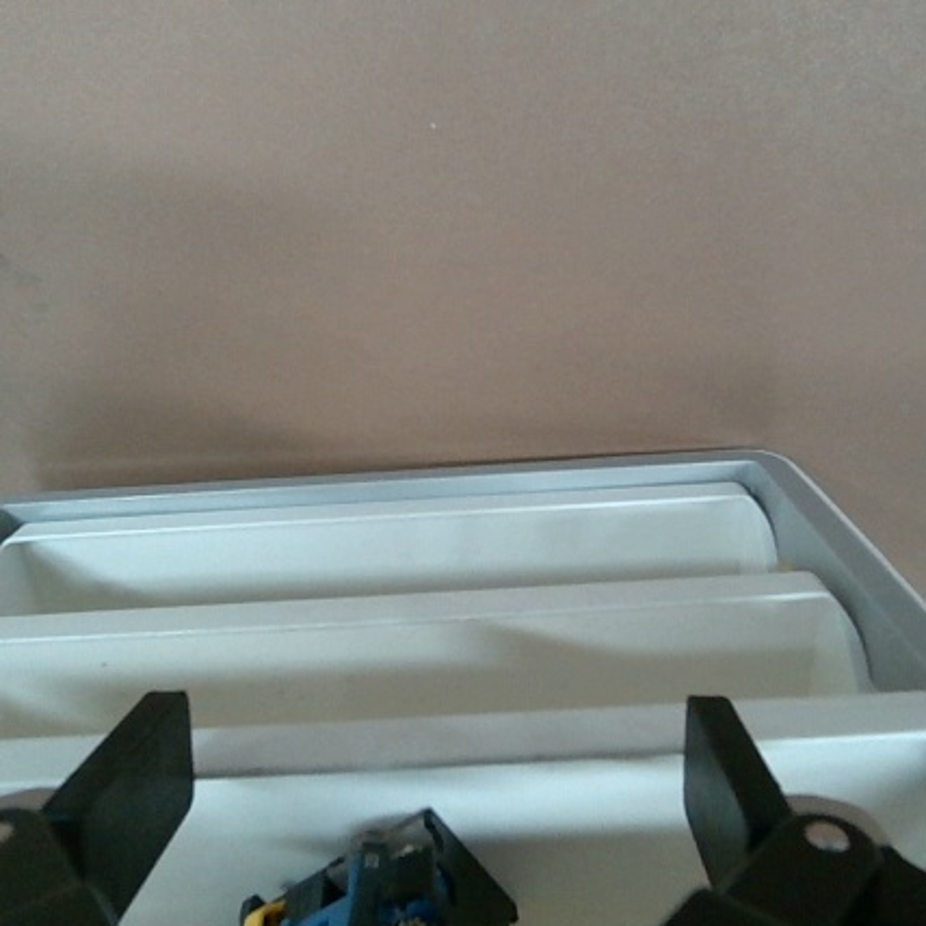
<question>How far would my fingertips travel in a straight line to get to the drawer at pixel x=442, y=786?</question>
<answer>~10 mm</answer>
